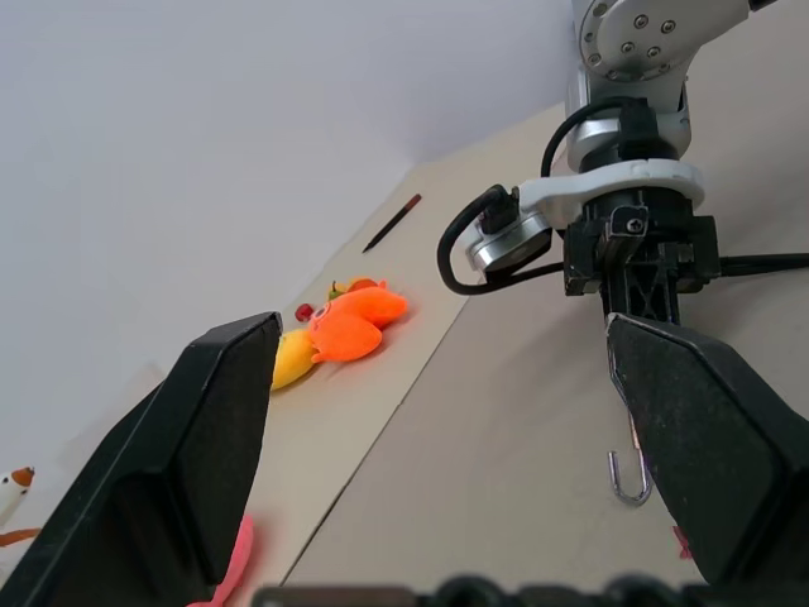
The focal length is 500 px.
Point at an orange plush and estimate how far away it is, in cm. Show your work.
Position in the image: (346, 328)
Opposite edges: (311, 338), (406, 308)
Size in the image = sqrt((406 - 311)^2 + (338 - 308)^2) = 100 px
Actual size: about 10.2 cm
Distance from the camera = focal length * actual size / size in the image = 500 * 10.2 / 100 = 51.0 cm
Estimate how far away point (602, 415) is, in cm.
25.4
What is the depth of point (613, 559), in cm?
19.7
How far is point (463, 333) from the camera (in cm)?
41.4
